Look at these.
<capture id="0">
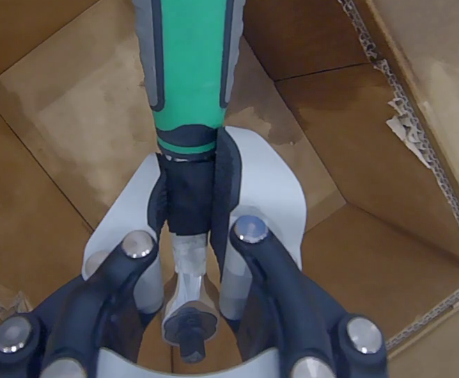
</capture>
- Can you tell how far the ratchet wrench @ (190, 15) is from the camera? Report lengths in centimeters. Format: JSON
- {"result_cm": 8}
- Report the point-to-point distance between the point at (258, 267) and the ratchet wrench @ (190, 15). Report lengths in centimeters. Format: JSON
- {"result_cm": 6}
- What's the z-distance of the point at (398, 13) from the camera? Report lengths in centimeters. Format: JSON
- {"result_cm": 15}
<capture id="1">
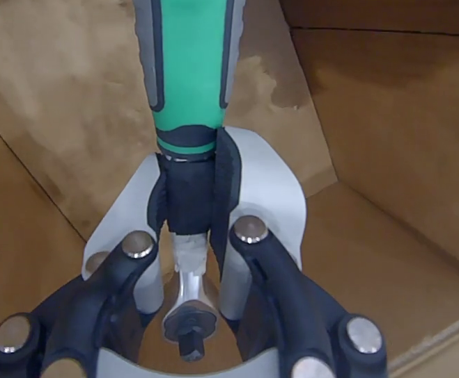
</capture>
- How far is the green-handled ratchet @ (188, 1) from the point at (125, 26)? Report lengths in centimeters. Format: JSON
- {"result_cm": 15}
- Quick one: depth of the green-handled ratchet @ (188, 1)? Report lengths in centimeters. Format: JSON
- {"result_cm": 8}
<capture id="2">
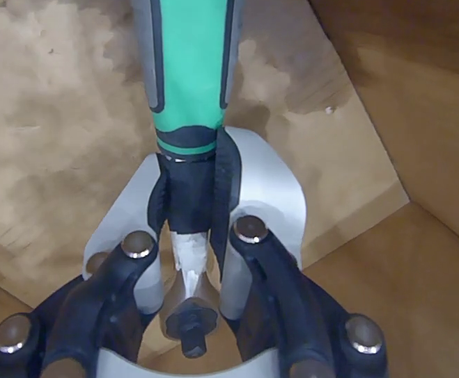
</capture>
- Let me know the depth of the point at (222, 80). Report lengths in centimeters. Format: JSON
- {"result_cm": 10}
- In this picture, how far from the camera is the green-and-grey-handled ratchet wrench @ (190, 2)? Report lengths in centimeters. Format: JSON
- {"result_cm": 8}
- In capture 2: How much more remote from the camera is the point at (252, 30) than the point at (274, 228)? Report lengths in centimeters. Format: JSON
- {"result_cm": 4}
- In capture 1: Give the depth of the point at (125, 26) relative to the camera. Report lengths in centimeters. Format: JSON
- {"result_cm": 21}
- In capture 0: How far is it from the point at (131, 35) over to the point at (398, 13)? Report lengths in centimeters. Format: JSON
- {"result_cm": 21}
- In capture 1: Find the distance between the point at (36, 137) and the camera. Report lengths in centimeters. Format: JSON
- {"result_cm": 22}
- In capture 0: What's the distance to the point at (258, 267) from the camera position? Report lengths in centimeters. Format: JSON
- {"result_cm": 8}
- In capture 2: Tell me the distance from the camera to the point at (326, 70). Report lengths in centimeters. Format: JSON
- {"result_cm": 16}
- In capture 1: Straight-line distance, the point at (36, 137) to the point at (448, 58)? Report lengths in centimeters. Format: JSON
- {"result_cm": 24}
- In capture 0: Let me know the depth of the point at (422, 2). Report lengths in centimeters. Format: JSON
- {"result_cm": 15}
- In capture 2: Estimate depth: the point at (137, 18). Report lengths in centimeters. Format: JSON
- {"result_cm": 8}
